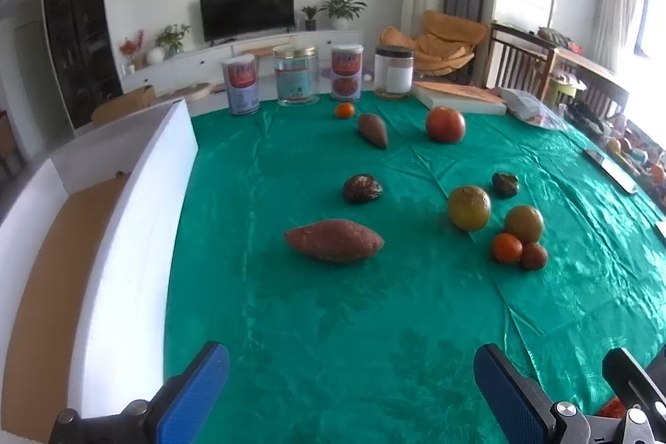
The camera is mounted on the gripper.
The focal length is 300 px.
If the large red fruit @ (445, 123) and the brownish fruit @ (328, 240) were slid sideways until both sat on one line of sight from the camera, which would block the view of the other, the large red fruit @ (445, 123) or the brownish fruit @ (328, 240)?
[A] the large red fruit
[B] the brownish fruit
B
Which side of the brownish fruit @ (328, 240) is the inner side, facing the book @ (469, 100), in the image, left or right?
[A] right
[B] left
A
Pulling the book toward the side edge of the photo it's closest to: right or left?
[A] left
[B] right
B
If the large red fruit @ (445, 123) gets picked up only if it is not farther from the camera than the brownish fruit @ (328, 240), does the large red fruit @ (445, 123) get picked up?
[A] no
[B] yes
A
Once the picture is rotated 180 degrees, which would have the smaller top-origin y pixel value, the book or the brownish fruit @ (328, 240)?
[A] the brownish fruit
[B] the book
A
